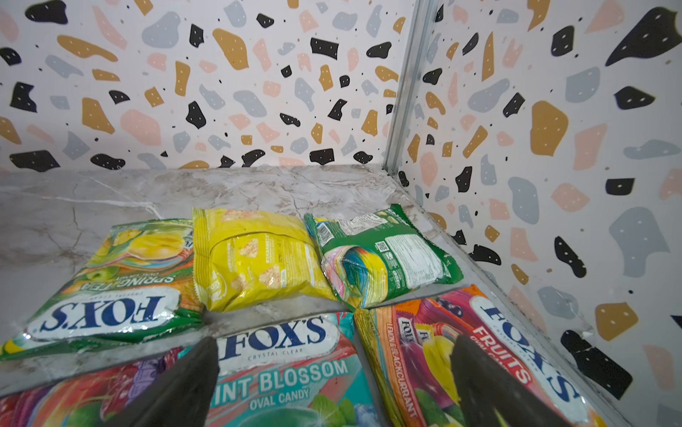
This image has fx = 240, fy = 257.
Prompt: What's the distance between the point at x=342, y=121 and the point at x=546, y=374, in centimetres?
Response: About 47.8 cm.

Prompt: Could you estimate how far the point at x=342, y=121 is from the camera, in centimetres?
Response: 52.2 cm.

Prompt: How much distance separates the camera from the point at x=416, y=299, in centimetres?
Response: The depth is 26.0 cm.

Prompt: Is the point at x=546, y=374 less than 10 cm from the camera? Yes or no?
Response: no

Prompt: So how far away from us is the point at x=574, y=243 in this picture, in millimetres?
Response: Roughly 262 mm from the viewpoint.

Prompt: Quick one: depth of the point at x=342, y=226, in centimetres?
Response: The depth is 30.0 cm.

